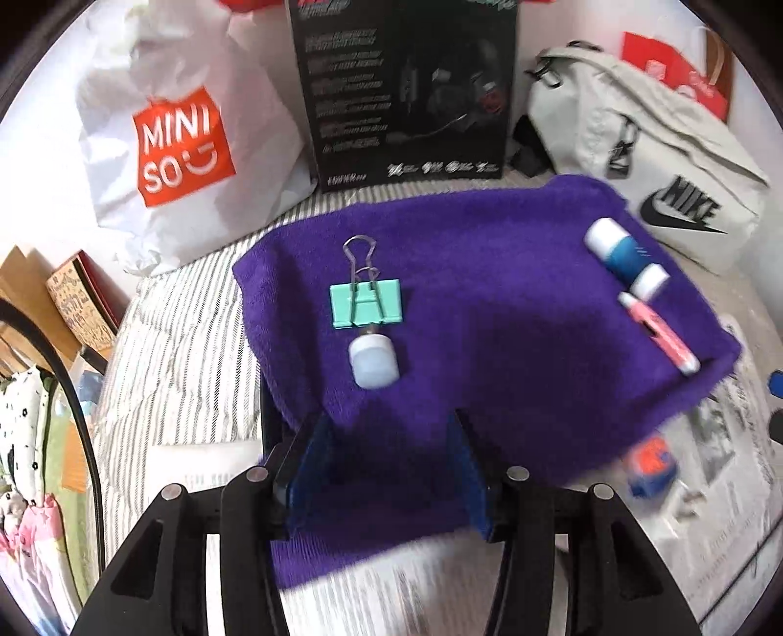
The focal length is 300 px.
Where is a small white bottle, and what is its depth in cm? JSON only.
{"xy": [374, 361], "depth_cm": 15.3}
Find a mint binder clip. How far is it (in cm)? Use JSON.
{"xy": [365, 306], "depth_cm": 18.2}
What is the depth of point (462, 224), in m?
0.222
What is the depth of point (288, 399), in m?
0.137
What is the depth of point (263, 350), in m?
0.143
